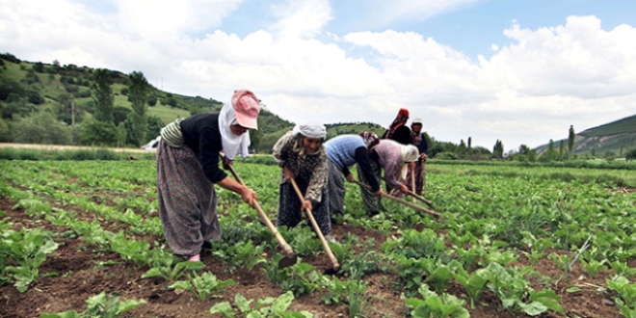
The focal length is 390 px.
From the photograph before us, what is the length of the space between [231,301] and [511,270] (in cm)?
197

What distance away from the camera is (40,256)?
2.84m

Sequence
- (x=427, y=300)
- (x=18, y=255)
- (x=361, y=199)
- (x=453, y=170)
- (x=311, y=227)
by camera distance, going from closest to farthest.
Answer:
(x=427, y=300) < (x=18, y=255) < (x=311, y=227) < (x=361, y=199) < (x=453, y=170)

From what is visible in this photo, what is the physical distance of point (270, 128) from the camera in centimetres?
7100

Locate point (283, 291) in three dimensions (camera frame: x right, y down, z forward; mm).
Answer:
(-236, 915, 2682)

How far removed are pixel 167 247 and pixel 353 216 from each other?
2709mm

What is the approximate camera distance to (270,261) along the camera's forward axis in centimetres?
320

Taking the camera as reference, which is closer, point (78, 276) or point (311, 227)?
point (78, 276)

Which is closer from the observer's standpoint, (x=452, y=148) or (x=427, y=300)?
(x=427, y=300)

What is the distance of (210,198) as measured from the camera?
348 cm

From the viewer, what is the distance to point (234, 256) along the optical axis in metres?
3.19

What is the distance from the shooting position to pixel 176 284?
2.39 m

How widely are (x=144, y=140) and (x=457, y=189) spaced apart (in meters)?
43.9

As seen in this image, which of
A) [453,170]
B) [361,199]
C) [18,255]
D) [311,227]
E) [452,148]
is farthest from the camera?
[452,148]

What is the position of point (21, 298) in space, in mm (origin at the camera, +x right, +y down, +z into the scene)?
(-1921, 903, 2518)

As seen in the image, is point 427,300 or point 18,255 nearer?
point 427,300

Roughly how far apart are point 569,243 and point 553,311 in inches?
82.1

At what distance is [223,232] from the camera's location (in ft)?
12.4

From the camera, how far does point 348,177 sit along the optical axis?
5.06 metres

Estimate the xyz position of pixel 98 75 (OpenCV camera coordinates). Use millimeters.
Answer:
(-27043, -10282, 47906)

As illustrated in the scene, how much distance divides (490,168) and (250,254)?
18554 mm

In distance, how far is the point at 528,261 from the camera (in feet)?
12.1

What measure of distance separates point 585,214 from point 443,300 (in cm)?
473
